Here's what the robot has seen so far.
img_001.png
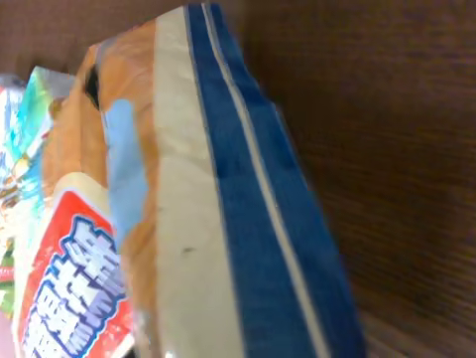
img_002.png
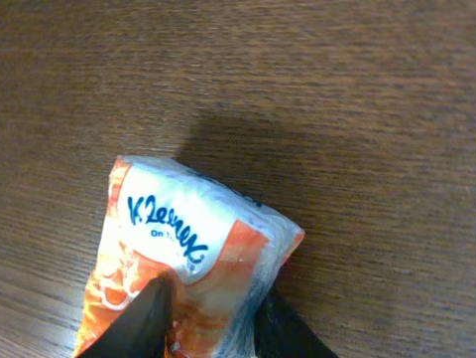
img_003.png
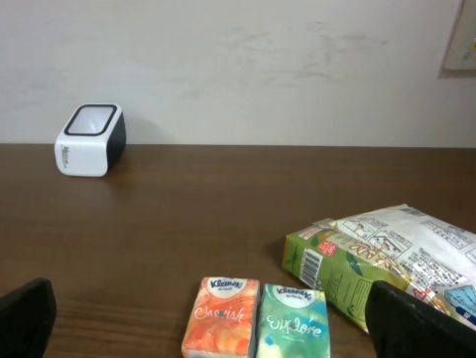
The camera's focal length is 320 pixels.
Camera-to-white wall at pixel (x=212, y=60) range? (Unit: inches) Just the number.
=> 22.0
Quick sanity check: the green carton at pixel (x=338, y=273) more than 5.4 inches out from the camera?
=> Yes
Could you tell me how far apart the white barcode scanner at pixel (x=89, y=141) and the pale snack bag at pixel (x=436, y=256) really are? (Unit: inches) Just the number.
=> 18.4
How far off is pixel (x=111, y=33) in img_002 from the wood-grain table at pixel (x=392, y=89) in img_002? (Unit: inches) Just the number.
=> 3.9
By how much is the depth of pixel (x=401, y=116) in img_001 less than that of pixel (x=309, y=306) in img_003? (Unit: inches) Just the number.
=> 6.7
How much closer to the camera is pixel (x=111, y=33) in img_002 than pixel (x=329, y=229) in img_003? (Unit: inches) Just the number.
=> 8.1
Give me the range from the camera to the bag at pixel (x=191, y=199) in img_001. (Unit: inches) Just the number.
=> 2.5
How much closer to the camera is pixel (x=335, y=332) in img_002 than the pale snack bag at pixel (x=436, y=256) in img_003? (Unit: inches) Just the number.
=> 7.8
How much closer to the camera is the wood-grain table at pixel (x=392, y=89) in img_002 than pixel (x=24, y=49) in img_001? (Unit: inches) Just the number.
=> 6.0
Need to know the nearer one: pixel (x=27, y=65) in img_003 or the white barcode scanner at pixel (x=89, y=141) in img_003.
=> white barcode scanner at pixel (x=89, y=141) in img_003
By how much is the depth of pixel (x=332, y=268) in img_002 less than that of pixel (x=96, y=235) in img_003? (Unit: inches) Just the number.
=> 11.2
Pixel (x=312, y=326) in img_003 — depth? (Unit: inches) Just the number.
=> 9.8
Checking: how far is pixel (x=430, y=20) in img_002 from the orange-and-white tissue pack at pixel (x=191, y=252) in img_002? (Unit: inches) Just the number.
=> 3.4
